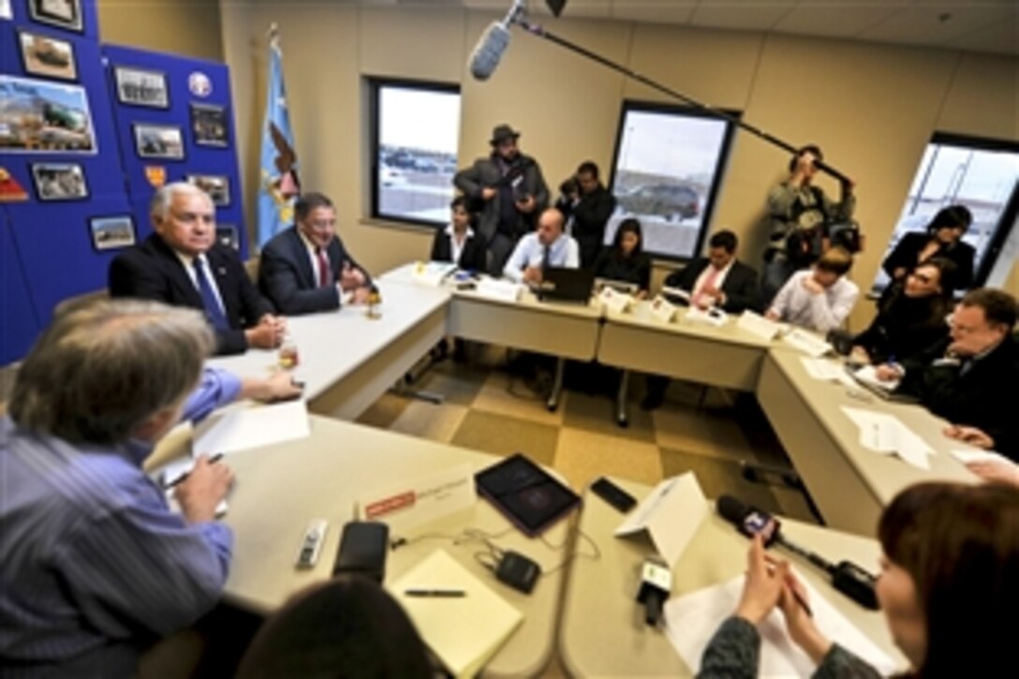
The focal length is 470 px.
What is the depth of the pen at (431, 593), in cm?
88.1
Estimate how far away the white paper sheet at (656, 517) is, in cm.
109.1
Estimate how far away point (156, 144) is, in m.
3.139
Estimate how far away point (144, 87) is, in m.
2.992
